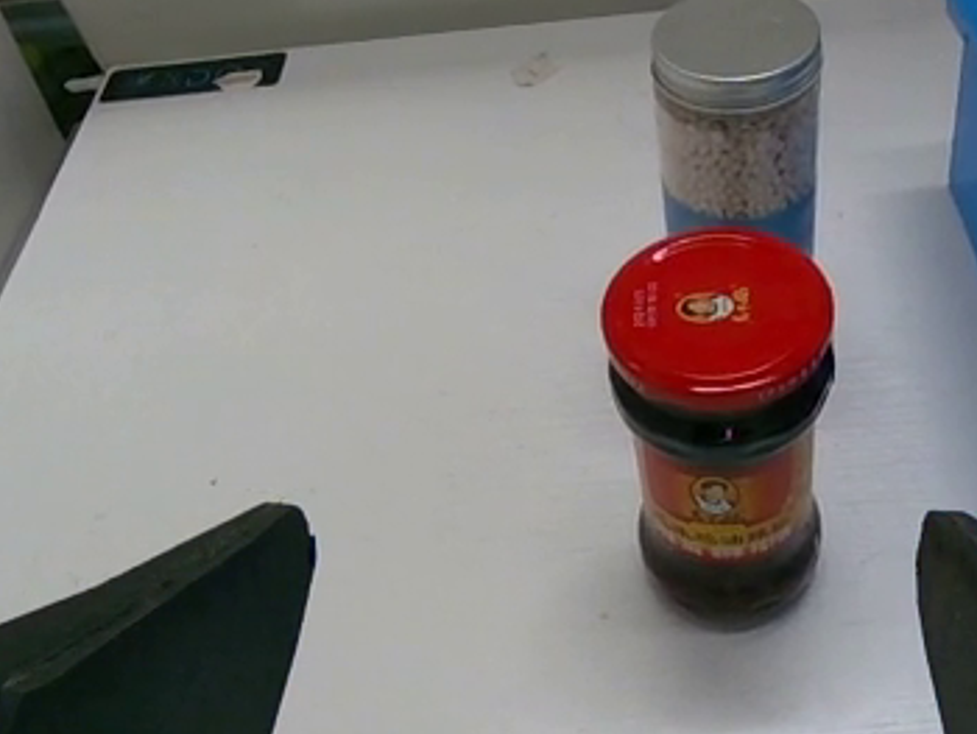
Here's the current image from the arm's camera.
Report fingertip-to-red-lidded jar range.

~15.9 cm

